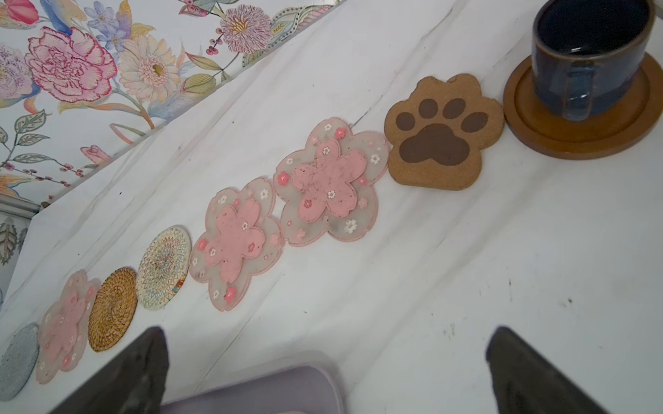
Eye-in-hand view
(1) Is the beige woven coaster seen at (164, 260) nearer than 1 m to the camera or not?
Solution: yes
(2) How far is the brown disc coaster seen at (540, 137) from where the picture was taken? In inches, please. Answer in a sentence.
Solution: In camera coordinates, the brown disc coaster seen at (540, 137) has a depth of 10.8 in.
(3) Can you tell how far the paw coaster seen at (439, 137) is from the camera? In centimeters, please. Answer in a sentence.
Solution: The paw coaster seen at (439, 137) lies at roughly 32.2 cm from the camera.
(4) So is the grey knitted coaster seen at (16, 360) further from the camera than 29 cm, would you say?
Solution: yes
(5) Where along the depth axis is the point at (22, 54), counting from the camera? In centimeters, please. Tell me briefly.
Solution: The depth of the point at (22, 54) is 49.5 cm.
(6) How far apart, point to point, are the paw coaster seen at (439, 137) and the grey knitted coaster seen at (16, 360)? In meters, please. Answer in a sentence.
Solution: The vector from the paw coaster seen at (439, 137) to the grey knitted coaster seen at (16, 360) has a length of 0.755 m.
